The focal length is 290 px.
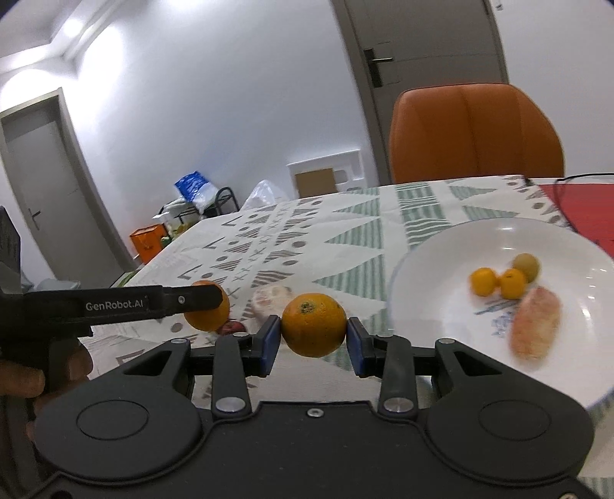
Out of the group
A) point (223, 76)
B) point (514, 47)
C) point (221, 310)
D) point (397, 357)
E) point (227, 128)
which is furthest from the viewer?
point (227, 128)

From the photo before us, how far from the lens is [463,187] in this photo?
39.1 cm

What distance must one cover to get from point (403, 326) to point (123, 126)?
257.9 cm

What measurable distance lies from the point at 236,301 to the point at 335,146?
148.4 centimetres

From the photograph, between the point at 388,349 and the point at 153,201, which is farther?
the point at 153,201

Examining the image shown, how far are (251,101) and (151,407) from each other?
5.999ft

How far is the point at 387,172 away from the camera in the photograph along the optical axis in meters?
1.607

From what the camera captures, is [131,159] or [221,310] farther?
[131,159]

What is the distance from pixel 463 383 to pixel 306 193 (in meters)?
1.739

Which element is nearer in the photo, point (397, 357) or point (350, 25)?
point (397, 357)

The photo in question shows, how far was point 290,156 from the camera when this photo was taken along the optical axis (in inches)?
67.34

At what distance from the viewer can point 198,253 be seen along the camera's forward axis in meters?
0.455

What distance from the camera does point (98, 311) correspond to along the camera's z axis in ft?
0.353

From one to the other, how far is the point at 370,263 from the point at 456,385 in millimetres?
241

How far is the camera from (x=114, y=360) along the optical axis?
0.881ft

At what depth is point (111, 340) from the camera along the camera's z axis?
0.991 ft

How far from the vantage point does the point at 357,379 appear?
18.8 centimetres

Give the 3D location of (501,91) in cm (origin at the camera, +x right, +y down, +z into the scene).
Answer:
(48.6, -42.3, 53.9)

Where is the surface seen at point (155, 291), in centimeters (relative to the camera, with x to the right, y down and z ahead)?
(-8.7, 2.0, 13.7)

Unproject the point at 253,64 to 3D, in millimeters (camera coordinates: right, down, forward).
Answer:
(-368, -1134, 1418)

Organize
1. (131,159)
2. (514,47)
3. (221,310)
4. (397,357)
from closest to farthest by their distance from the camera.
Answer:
(397,357) < (221,310) < (514,47) < (131,159)

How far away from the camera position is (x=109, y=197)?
219.3 centimetres

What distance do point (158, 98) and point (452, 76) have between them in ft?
6.384
